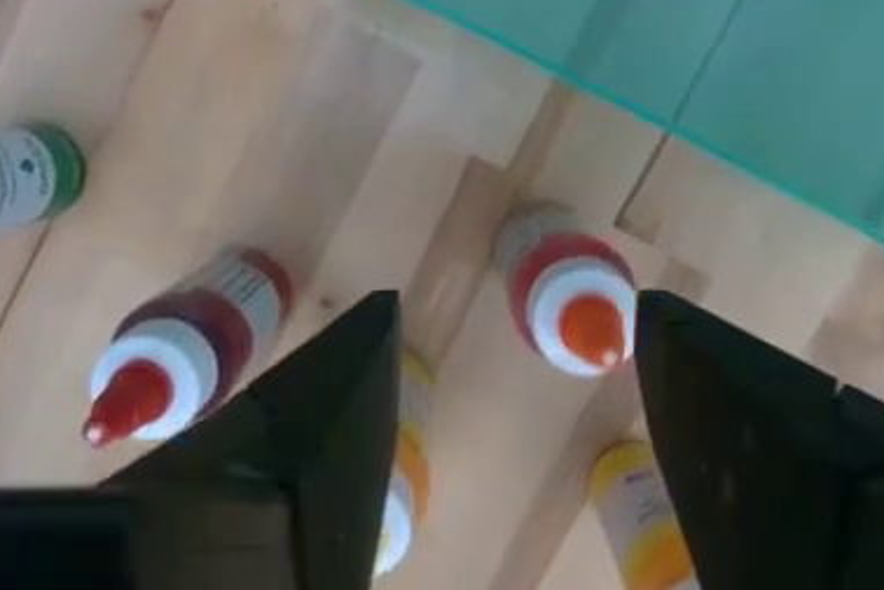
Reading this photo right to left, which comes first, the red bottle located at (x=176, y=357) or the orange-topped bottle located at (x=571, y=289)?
The orange-topped bottle.

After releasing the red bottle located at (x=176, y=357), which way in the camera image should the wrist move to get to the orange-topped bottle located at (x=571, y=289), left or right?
Right.

